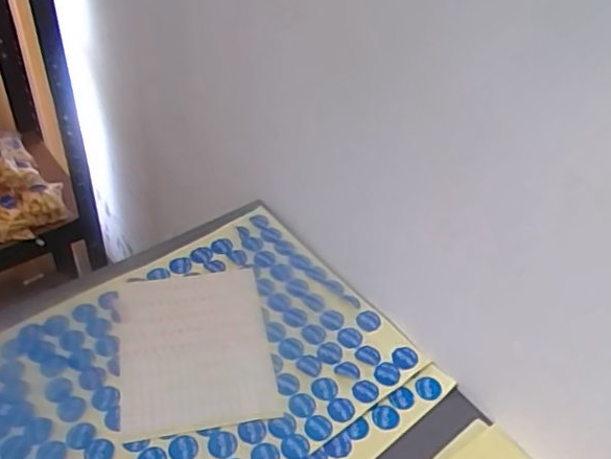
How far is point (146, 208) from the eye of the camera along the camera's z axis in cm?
145.5

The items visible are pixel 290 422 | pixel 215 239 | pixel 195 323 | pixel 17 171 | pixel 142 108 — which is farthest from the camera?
pixel 142 108

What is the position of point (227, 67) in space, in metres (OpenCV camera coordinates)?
(-0.146, -0.302, 1.179)

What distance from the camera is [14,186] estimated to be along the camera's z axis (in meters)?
1.001

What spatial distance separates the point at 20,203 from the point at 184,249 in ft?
1.206

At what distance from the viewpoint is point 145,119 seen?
1.300m

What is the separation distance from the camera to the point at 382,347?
0.714 m

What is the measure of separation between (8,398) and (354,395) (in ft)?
1.157

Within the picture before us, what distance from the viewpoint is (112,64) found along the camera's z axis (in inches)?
47.28

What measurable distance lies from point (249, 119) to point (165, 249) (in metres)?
0.550

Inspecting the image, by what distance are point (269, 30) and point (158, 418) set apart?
72.1 cm

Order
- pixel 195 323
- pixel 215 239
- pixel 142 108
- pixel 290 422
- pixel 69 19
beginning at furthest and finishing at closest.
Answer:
pixel 142 108 > pixel 69 19 > pixel 215 239 > pixel 195 323 > pixel 290 422

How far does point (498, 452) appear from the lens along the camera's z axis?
640 mm

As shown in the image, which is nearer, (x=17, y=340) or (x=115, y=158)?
(x=17, y=340)

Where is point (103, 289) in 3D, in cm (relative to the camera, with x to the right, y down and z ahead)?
(-23.9, 7.1, 74.7)

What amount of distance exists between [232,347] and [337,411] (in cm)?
13.8

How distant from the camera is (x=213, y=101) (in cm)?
125.3

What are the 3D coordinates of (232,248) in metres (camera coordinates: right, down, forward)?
(-0.094, 0.024, 0.809)

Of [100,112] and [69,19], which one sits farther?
[100,112]

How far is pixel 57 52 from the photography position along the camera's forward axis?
85.2cm

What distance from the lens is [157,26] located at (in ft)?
3.583

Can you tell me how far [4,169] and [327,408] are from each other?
0.662 m

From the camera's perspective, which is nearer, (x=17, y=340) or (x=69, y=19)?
(x=17, y=340)
